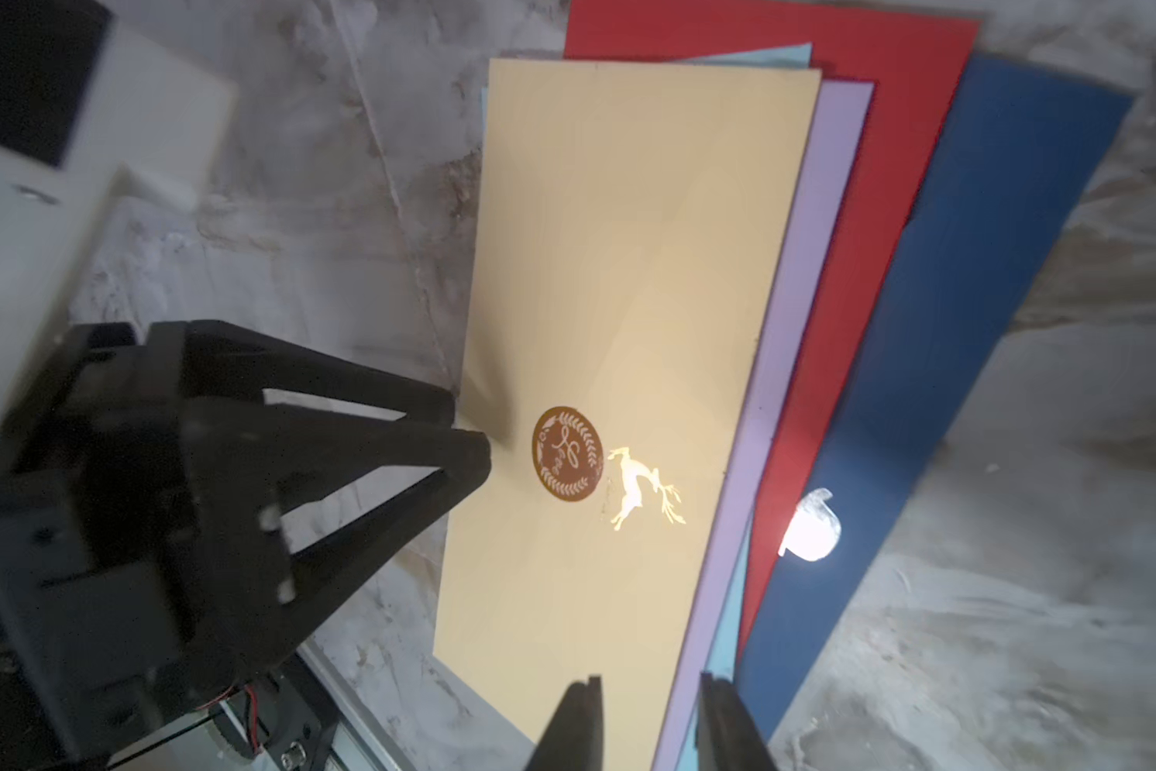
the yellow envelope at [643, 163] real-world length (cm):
23
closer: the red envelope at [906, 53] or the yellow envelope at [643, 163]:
red envelope
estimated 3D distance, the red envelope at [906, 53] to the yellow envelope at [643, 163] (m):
0.07
